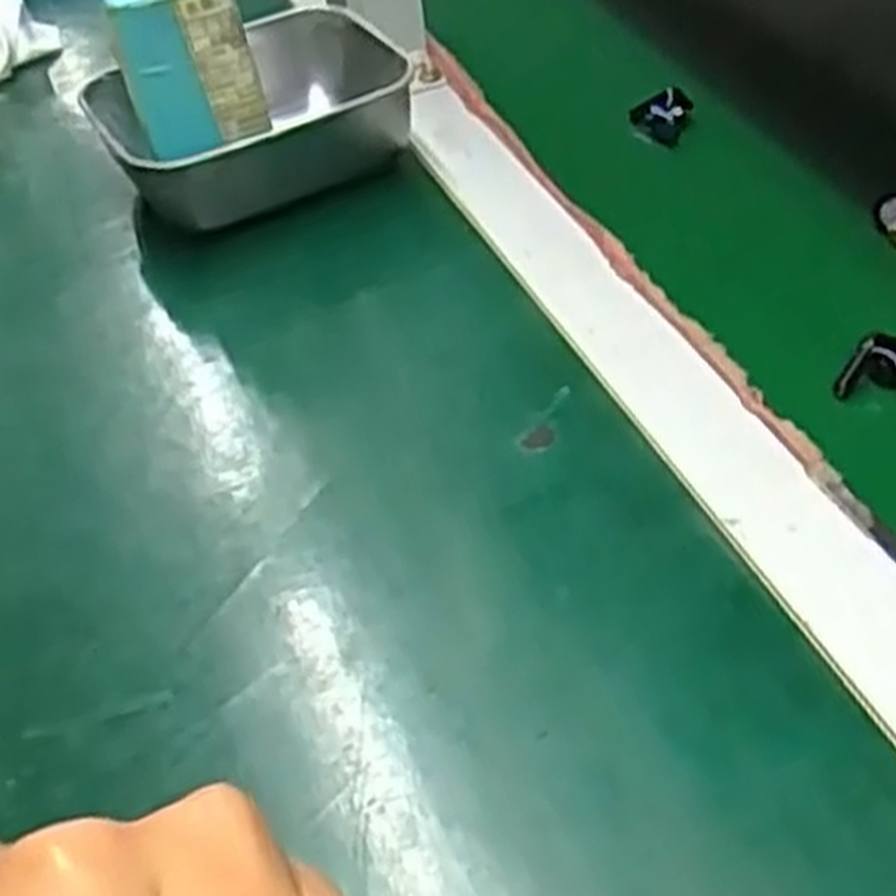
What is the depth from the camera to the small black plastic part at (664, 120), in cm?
59.4
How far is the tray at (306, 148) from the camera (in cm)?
56.0
